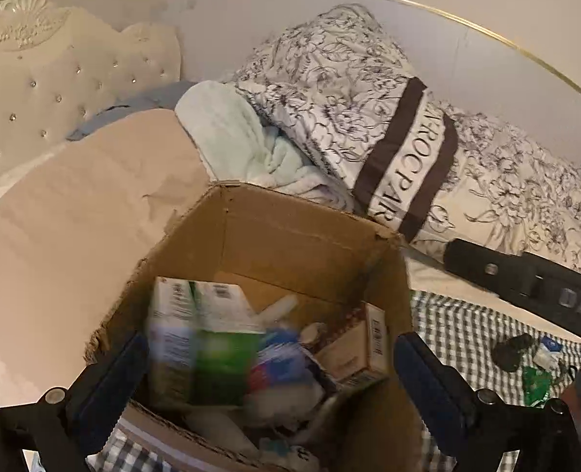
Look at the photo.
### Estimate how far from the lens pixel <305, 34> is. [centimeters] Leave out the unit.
66.1

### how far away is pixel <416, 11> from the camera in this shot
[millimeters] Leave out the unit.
833

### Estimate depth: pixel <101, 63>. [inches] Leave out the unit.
31.7

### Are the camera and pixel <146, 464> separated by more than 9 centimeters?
Yes

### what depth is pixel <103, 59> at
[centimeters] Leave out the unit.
80.8

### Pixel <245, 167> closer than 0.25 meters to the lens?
No

